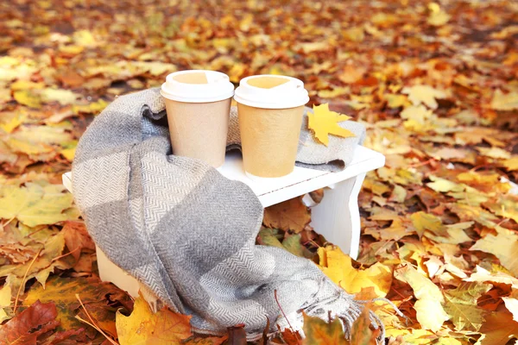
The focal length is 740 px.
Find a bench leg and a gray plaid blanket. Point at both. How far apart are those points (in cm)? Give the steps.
Bench leg: pixel (340, 215), depth ~ 104.6 cm
Gray plaid blanket: pixel (192, 228), depth ~ 80.4 cm
Offset across the image ~ 18.9 cm
Depth offset = 104.6 - 80.4 = 24.2 cm
Straight-line distance = sqrt(offset across the image**2 + depth offset**2) = sqrt(18.9**2 + 24.2**2) = 30.7 cm
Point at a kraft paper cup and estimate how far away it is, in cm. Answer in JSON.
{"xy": [270, 123], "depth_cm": 87.2}
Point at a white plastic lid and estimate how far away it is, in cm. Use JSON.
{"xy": [197, 86], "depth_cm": 86.2}
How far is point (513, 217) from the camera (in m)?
1.153
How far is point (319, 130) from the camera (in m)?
0.981
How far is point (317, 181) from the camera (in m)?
0.929
